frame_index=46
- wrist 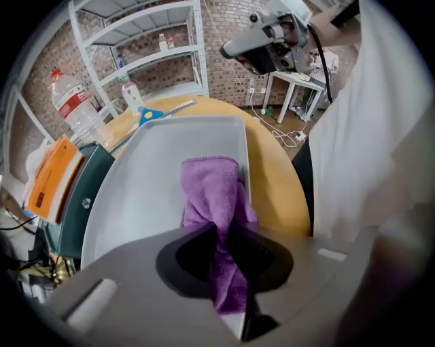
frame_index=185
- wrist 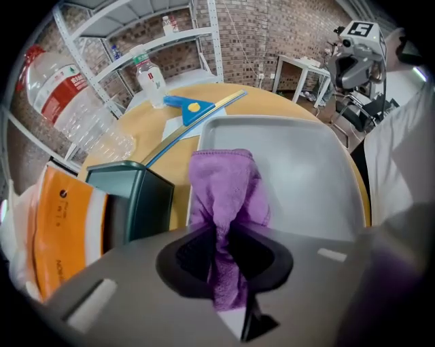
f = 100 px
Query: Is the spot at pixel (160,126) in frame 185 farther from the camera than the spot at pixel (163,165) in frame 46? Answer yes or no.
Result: yes
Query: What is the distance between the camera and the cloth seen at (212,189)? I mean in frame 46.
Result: 0.096 metres
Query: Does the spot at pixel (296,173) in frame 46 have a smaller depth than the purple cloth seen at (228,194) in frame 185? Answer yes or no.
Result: no
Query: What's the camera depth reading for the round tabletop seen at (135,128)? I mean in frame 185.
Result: 0.245 metres
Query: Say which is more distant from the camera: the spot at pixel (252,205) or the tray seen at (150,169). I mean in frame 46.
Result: the tray seen at (150,169)
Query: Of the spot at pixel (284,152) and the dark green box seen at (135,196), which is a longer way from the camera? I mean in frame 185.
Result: the spot at pixel (284,152)
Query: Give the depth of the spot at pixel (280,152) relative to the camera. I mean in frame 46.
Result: 0.191 metres
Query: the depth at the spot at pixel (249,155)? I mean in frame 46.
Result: 0.186 metres
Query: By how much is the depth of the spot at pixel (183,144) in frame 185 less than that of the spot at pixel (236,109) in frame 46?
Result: 0.105 metres
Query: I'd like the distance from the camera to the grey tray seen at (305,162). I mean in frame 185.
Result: 0.131 metres
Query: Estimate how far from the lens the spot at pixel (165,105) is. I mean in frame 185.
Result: 0.266 metres
